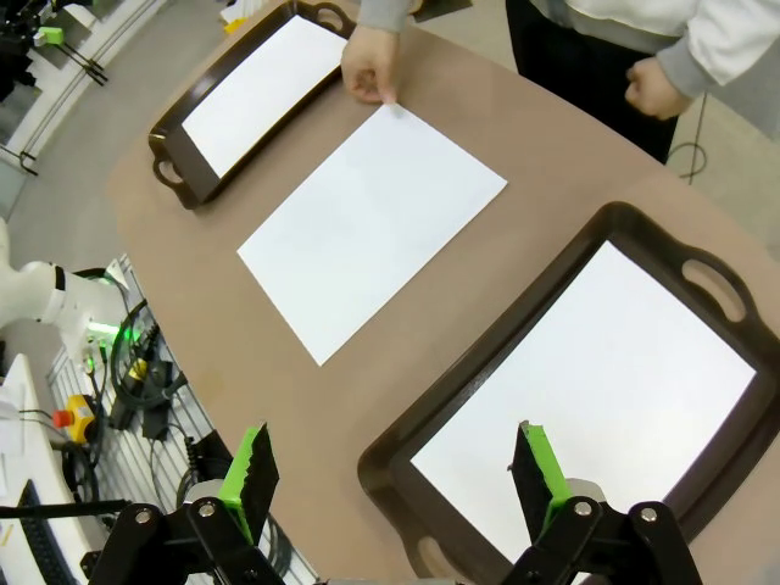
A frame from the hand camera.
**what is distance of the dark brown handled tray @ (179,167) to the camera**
About 66.5 cm

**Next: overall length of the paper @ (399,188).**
About 29.4 cm

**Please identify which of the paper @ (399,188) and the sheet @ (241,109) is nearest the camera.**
The paper

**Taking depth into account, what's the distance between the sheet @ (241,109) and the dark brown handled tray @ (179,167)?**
About 14.6 cm

